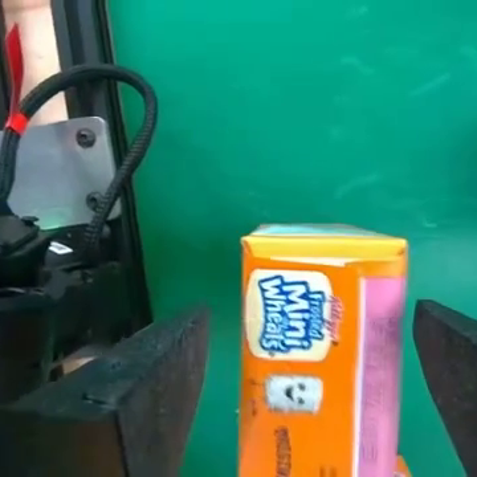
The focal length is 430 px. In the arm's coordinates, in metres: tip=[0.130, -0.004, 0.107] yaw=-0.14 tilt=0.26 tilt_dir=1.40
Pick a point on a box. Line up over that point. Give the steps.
Box: pixel (325, 270)
Where the gripper would land: (313, 317)
Error right in the picture ≈ 0.001 m
Error up in the picture ≈ 0.014 m
Picture right, in the arm's axes = (cos(yaw), sin(yaw)) = (cos(-0.14), sin(-0.14)) = (0.990, -0.140)
Picture up, in the arm's axes = (-sin(yaw), cos(yaw)) = (0.140, 0.990)
Move = error right * picture right + error up * picture up = 0.001 * (0.990, -0.140) + 0.014 * (0.140, 0.990) = (0.003, 0.014) m
Target = tip + move = (0.130, -0.004) + (0.003, 0.014) = (0.133, 0.010) m
Distance to move = sqrt(0.003^2 + 0.014^2) = 0.014 m
Already lined up (within 0.02 m)? 0.014 < 0.02, so yes
